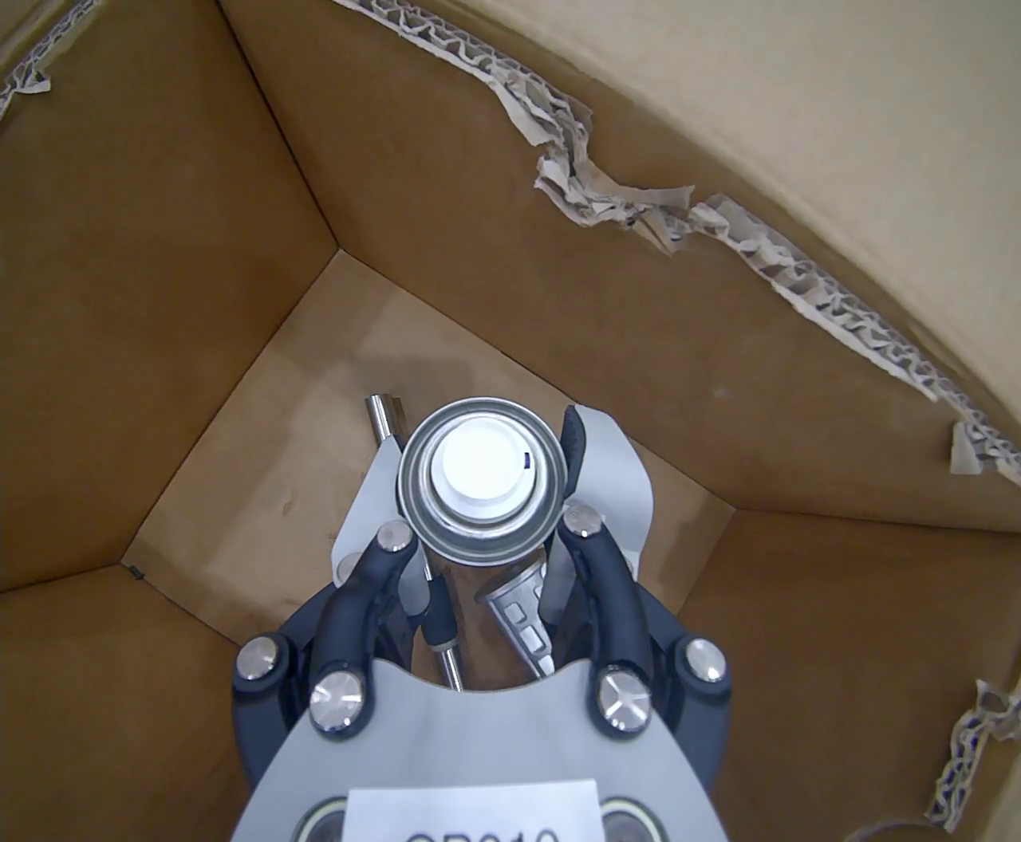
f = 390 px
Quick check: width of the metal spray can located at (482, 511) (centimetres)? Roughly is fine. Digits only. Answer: 4
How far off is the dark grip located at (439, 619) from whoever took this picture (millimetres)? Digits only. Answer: 195
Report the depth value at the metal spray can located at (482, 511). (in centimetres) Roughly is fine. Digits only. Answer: 10
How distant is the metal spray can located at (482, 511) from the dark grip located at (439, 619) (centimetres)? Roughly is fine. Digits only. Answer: 12
